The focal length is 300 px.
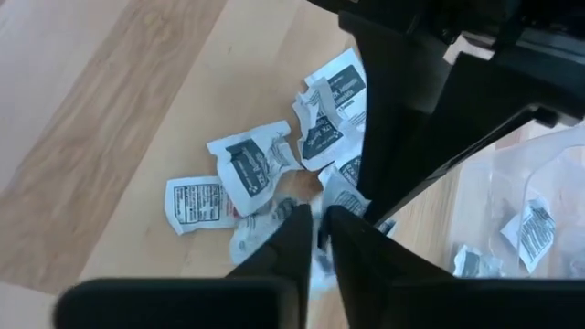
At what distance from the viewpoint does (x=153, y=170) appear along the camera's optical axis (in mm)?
162

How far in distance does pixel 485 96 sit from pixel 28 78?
0.647 feet

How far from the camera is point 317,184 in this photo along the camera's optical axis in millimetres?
198

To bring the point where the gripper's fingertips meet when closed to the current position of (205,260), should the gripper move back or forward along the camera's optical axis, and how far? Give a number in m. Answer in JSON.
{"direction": "forward", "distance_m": 0.056}

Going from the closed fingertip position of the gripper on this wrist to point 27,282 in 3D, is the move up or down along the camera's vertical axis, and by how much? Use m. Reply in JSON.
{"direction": "down", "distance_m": 0.035}

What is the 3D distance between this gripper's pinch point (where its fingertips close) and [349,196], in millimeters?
16

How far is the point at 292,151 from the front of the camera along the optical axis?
0.192 meters

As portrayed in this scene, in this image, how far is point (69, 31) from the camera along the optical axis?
0.513ft

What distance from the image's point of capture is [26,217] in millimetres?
138

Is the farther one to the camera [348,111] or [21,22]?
[348,111]

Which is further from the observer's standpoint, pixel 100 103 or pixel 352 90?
pixel 352 90

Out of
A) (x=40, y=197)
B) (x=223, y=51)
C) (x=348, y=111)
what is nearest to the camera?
(x=40, y=197)

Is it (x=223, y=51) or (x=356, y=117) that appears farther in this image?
(x=356, y=117)

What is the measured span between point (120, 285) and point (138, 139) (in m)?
0.144

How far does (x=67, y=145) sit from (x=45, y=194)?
2.5cm

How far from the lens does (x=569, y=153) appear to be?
12.53 inches

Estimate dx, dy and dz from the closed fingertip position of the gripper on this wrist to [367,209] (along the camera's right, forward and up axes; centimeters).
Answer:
(2.0, 0.9, 0.1)

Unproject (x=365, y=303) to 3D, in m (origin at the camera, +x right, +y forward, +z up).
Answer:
(0.017, 0.069, -0.032)

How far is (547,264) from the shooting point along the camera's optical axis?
275 millimetres

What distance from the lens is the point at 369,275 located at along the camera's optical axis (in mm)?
66

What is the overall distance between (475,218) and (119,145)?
0.271m

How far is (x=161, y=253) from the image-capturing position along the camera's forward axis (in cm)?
15.7

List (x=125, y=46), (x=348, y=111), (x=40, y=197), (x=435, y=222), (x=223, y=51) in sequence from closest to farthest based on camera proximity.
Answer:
(x=40, y=197), (x=125, y=46), (x=223, y=51), (x=348, y=111), (x=435, y=222)

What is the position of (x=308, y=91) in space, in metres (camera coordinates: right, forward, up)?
(0.011, 0.201, 0.050)

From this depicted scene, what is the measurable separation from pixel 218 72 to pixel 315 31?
0.082 meters

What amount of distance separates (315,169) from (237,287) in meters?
0.161

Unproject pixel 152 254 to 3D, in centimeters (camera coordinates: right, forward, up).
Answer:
(-7.4, 15.5, -4.7)
